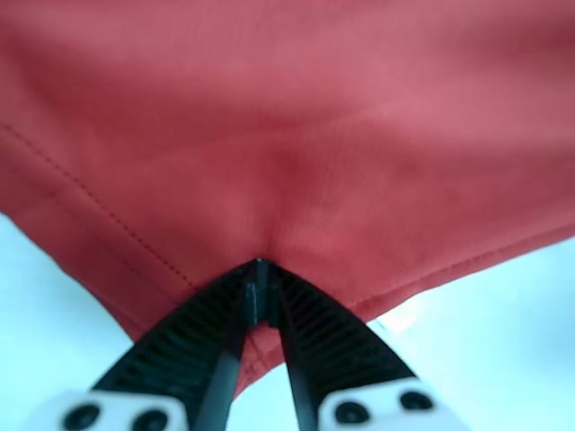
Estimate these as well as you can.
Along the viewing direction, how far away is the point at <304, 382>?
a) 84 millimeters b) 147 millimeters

a

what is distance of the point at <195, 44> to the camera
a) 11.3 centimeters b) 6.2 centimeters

a

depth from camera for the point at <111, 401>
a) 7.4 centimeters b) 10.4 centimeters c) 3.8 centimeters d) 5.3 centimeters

a

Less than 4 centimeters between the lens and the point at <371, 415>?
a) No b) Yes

a

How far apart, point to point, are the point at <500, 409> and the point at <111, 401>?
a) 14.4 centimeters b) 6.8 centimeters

a

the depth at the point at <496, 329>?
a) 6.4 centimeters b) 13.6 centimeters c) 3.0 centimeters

b

